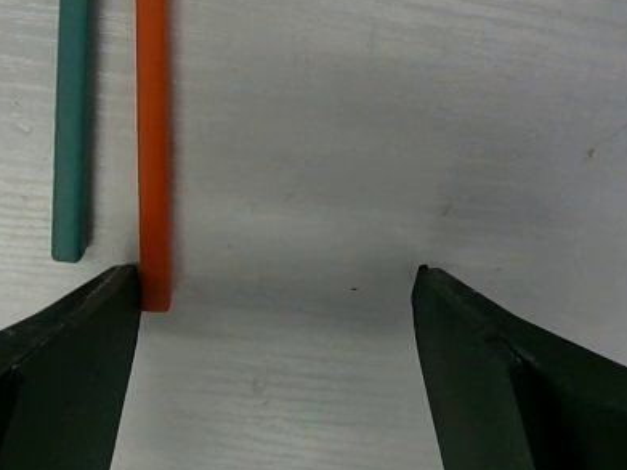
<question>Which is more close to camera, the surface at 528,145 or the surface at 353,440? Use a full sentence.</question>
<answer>Out of the surface at 528,145 and the surface at 353,440, closest to the camera is the surface at 528,145.</answer>
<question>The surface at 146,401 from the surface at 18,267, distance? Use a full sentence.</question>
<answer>A string stretched from the surface at 146,401 to the surface at 18,267 would measure 4.7 centimeters.</answer>
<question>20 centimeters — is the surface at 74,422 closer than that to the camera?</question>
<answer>yes</answer>
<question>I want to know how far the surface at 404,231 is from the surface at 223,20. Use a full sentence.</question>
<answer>Going straight from the surface at 404,231 to the surface at 223,20 covers 6.3 centimeters.</answer>
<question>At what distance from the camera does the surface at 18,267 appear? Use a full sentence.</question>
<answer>The depth of the surface at 18,267 is 14.4 centimeters.</answer>
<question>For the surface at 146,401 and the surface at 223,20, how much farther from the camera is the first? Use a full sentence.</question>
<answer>The difference in camera distance, the surface at 146,401 minus the surface at 223,20, is 3.6 centimeters.</answer>
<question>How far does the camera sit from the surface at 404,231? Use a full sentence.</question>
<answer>The depth of the surface at 404,231 is 14.9 centimeters.</answer>
